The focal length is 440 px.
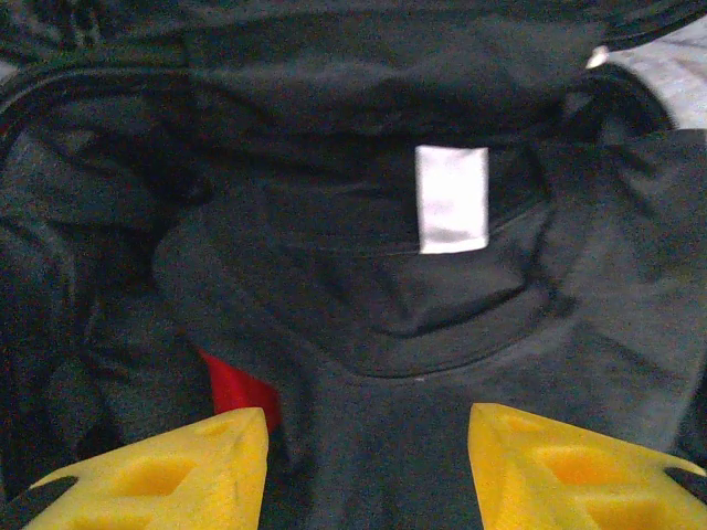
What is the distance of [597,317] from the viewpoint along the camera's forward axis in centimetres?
21.7

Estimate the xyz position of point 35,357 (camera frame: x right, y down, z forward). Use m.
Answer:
(-0.116, 0.033, 0.153)

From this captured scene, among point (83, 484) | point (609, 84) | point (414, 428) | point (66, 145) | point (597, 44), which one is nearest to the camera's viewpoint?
point (83, 484)

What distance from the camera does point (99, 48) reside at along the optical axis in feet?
0.523

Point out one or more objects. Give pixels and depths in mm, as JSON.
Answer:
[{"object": "dark shirt", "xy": [442, 366], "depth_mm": 195}]

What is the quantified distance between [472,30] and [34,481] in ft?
0.848

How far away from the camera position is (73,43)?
0.559 feet

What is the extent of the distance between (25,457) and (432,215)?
171 millimetres

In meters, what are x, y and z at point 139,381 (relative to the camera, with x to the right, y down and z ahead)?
(-0.098, 0.052, 0.193)

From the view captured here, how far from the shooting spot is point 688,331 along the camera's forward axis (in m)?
0.218

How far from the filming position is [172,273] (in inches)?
6.97

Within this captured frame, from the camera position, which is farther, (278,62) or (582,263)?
(582,263)

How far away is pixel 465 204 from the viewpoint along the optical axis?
190mm

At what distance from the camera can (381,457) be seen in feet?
0.631

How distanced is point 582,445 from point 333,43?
0.183 metres

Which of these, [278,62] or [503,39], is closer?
[278,62]

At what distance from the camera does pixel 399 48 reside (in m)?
0.202

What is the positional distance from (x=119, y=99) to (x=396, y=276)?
0.438 feet
